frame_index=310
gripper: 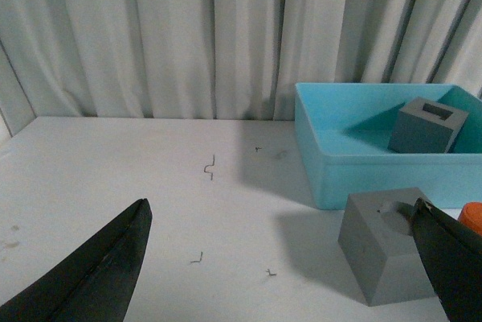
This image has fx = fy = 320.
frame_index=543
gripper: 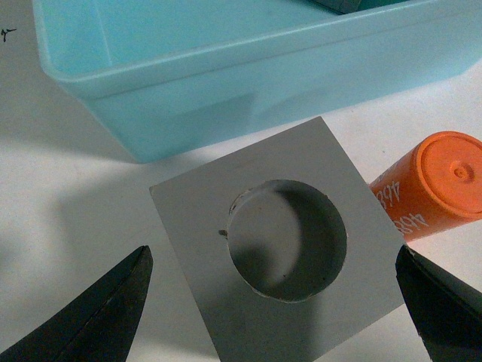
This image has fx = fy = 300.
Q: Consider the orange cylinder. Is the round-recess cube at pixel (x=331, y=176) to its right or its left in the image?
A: left
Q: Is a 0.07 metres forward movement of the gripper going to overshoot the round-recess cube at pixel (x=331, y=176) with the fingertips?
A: yes
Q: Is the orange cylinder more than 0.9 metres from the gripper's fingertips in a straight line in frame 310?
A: no
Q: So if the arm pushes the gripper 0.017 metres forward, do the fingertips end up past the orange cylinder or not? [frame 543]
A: no
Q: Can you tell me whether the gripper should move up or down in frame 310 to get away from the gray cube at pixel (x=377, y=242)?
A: up
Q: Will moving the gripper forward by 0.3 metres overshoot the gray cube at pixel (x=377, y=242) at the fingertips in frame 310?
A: yes
